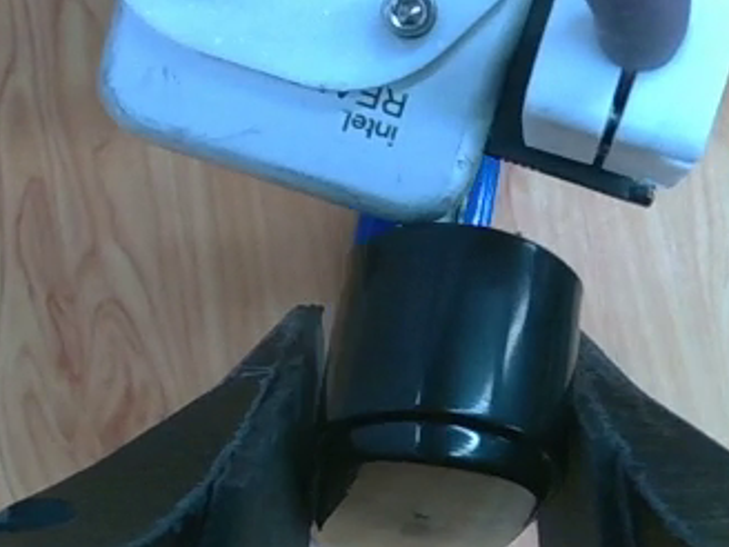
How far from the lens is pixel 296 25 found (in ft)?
0.306

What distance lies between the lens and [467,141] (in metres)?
0.097

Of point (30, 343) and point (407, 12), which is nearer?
point (407, 12)

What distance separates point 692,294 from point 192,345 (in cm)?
13.9

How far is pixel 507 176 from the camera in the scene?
0.268 meters

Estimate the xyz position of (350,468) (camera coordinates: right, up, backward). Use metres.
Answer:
(-0.001, -0.022, -0.111)

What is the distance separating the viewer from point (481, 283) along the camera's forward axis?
11.0cm

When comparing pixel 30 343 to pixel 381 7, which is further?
pixel 30 343

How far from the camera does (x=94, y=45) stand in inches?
10.32

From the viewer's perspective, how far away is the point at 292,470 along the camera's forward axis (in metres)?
0.108

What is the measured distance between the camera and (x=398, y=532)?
12.4cm

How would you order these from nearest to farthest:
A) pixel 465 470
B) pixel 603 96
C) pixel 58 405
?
pixel 603 96 → pixel 465 470 → pixel 58 405

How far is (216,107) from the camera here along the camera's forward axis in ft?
0.327

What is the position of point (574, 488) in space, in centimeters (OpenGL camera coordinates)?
(2.3, -2.3, -10.6)

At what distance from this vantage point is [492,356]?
10.7 centimetres

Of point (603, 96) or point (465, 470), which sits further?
point (465, 470)

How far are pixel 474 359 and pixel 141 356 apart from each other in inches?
6.31

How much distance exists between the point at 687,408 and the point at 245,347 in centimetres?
12.2

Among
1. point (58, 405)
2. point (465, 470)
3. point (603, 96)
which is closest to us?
point (603, 96)

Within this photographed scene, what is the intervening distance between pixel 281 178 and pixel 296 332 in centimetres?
3.5

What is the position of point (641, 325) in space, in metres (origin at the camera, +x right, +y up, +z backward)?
(0.078, -0.015, -0.265)

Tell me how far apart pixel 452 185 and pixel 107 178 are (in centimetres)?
17.7

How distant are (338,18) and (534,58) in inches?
0.79
